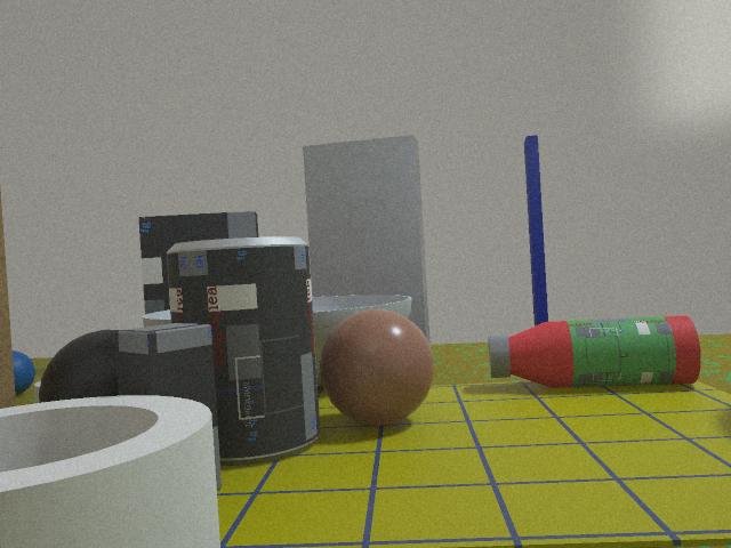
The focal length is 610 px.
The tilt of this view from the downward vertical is 89°.
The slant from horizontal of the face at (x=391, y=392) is 75°.
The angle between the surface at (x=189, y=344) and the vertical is 0°.
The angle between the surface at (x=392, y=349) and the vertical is 25°.
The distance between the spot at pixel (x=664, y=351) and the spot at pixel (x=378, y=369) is 19.8 centimetres.
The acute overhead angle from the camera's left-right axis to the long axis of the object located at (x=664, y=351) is 9°.
